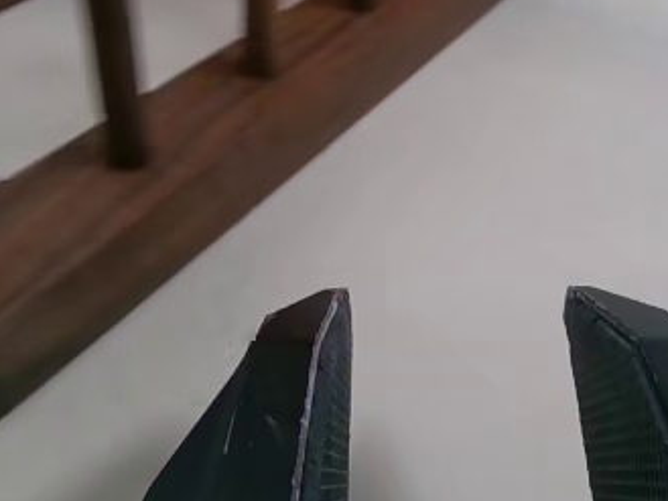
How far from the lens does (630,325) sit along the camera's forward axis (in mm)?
79

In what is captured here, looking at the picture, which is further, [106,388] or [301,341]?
[106,388]

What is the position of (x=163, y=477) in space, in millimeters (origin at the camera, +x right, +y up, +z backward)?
(-14, -19, -67)

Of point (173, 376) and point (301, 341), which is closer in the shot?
point (301, 341)

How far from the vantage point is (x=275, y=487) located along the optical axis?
0.208ft

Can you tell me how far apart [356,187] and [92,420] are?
76 mm

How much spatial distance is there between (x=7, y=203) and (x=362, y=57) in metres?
0.086

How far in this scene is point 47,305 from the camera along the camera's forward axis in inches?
5.10

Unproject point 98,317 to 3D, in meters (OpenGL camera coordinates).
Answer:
(-0.040, -0.012, -0.140)

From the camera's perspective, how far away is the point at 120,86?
5.28 inches

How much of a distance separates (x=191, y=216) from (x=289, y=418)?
0.089 metres

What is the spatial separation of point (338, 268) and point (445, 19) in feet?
0.297

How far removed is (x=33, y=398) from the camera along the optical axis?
132mm

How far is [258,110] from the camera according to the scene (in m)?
0.165

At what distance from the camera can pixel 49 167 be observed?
0.473 ft

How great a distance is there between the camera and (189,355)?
141mm

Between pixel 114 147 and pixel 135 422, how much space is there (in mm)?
48

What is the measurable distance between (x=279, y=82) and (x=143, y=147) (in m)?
0.039

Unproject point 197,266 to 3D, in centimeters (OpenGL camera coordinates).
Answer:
(-2.6, -0.3, -15.6)

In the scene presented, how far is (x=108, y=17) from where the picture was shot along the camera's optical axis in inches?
4.93
